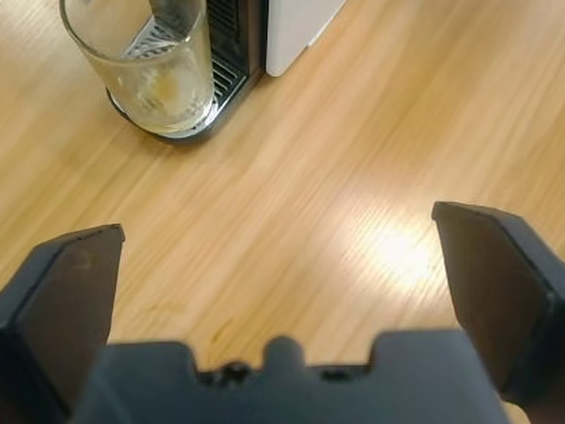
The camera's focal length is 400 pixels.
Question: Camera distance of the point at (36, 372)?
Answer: 7.4 cm

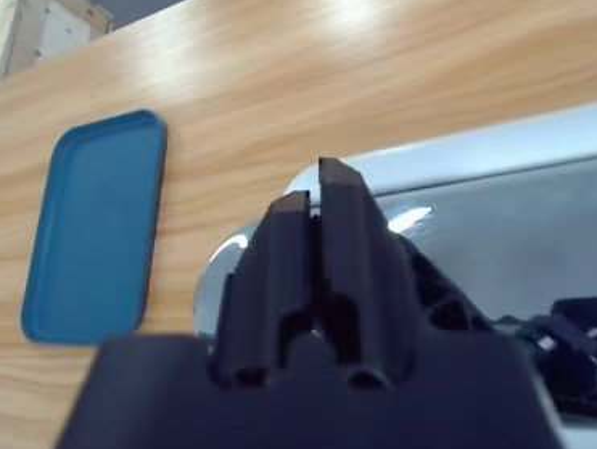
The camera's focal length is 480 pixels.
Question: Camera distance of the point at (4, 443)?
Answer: 47.3 cm

